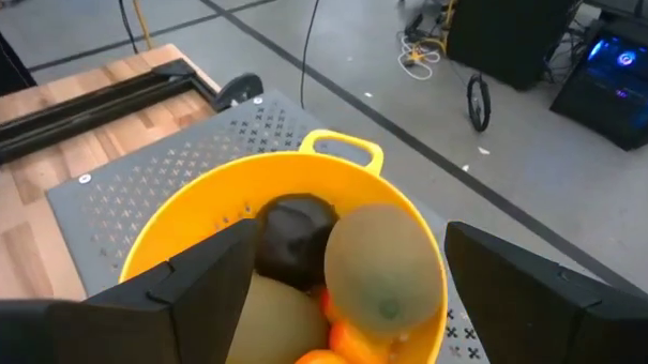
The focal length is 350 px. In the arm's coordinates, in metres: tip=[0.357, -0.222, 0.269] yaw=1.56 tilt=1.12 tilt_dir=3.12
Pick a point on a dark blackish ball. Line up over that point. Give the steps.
Dark blackish ball: pixel (296, 230)
Spot straight below the gripper: (348, 299)
Gap right in the picture ≈ -0.025 m
Gap up in the picture ≈ 0.046 m
Picture right, in the arm's axes = (cos(yaw), sin(yaw)) = (cos(1.56), sin(1.56)) = (0.011, 1.000)
Picture up, in the arm's axes = (-sin(yaw), cos(yaw)) = (-1.000, 0.011)
Move = gap right × picture right + gap up × picture up = -0.025 × (0.011, 1.000) + 0.046 × (-1.000, 0.011) = (-0.046, -0.024) m
Goal = tip + move = (0.357, -0.222) + (-0.046, -0.024) = (0.311, -0.246) m
Distance to move = √((-0.046)² + (-0.024)²) = 0.052 m
Lined up to begin with (within 0.02 m)? 0.052 ≥ 0.02, so no
